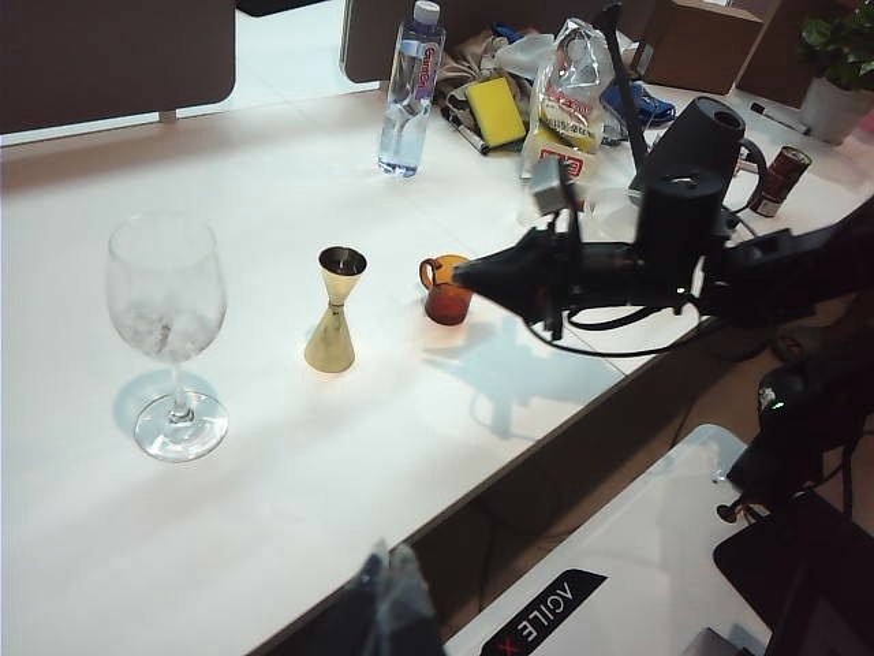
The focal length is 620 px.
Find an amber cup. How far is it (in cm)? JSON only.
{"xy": [447, 304], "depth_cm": 69.3}
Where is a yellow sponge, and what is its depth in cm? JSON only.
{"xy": [493, 105], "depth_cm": 103.4}
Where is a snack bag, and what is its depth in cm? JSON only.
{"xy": [566, 129], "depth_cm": 98.2}
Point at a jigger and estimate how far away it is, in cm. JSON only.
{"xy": [329, 351], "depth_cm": 61.8}
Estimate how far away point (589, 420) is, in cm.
165.0
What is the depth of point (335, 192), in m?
0.866
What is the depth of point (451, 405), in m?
0.632
